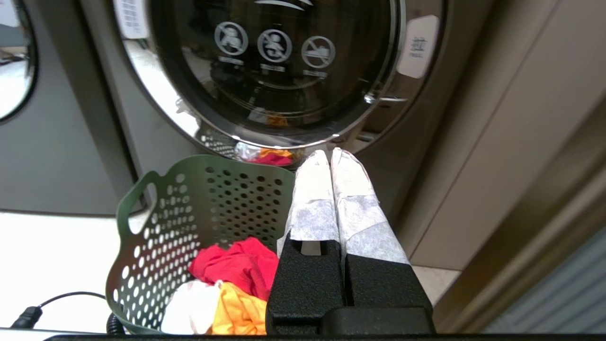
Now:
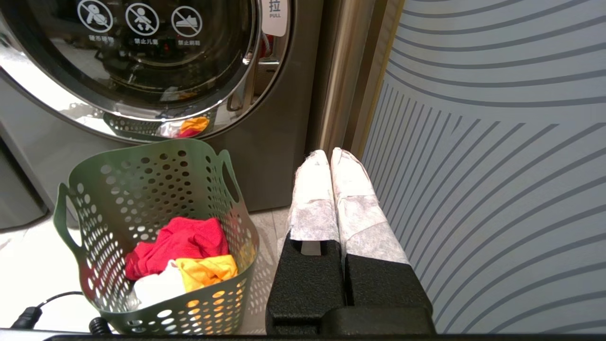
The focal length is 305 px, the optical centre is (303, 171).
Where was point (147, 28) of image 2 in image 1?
[277, 55]
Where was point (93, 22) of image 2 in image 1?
[227, 44]
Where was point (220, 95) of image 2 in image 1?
[334, 127]
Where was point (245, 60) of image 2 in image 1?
[368, 97]
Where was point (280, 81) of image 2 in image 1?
[399, 123]
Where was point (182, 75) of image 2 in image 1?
[299, 104]
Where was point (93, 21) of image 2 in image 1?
[227, 43]
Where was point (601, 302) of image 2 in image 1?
out of view
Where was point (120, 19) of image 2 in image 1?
[253, 44]
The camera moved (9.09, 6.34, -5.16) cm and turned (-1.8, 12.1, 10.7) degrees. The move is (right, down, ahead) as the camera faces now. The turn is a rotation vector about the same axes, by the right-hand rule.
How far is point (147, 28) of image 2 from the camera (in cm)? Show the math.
Same point in image 1: (277, 55)
Lens distortion: small
Corrected for the turn = (277, 55) rotated by (1.8, -12.1, -10.7) degrees = (186, 51)
Parallax in x = 186 - 147 = 39 px
Pixels from centre = 186 - 303 = -117 px
Depth = (focal length × move right - pixels from centre × move ahead) / parallax = (305 × 9.09 - (-117) × (-5.16)) / 39 = (2772.45 - 603.72) / 39 = 2168.73 / 39 = 55.6 cm
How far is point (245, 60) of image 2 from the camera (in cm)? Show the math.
Same point in image 1: (368, 97)
Lens distortion: small
Corrected for the turn = (368, 97) rotated by (1.8, -12.1, -10.7) degrees = (288, 83)
Parallax in x = 288 - 245 = 43 px
Pixels from centre = 288 - 303 = -15 px
Depth = (focal length × move right - pixels from centre × move ahead) / parallax = (305 × 9.09 - (-15) × (-5.16)) / 43 = (2772.45 - 77.4) / 43 = 2695.05 / 43 = 62.7 cm
